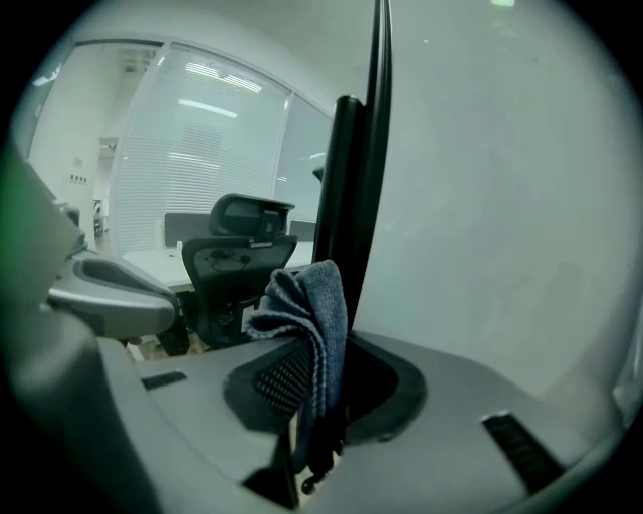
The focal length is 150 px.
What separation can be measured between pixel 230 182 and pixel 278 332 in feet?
4.523

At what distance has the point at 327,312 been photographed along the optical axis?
92 millimetres

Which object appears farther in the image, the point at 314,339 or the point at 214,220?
the point at 214,220

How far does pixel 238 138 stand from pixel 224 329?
140.4 centimetres

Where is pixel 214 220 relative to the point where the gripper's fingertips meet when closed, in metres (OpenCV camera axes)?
(-0.366, -0.174, 0.320)

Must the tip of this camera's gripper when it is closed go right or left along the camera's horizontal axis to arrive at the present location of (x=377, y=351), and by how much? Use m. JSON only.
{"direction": "right", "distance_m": 0.033}

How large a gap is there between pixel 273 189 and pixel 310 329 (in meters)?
1.528

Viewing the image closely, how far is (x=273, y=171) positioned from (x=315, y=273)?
5.043ft

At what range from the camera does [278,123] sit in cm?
114.8

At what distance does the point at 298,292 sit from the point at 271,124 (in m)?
1.692

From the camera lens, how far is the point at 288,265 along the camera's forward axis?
0.974 m

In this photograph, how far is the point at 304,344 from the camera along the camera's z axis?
0.083m

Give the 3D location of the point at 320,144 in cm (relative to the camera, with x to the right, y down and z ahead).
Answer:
(-8.0, -137.0, 158.8)

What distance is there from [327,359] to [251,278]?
26.40 inches

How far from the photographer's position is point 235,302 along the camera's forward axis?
25.41 inches

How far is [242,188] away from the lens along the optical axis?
112.7 centimetres

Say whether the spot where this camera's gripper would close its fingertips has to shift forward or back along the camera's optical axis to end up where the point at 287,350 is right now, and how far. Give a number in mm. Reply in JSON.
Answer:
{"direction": "back", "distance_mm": 35}

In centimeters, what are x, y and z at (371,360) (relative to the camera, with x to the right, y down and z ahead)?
(2.3, 5.4, 6.9)

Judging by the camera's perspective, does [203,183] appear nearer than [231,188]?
Yes

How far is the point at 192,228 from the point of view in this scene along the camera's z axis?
0.896 metres

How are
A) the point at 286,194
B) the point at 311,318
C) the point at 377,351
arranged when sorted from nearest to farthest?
the point at 377,351, the point at 311,318, the point at 286,194

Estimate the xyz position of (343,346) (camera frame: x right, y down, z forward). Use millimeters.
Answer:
(10, 58, 90)

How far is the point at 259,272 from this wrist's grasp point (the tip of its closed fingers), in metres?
0.644

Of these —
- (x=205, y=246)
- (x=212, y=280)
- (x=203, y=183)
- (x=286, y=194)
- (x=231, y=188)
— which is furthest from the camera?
(x=286, y=194)

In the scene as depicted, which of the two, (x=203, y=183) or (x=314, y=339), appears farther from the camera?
(x=203, y=183)

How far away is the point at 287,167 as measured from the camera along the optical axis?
1383 mm

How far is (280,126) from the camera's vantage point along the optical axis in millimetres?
1176
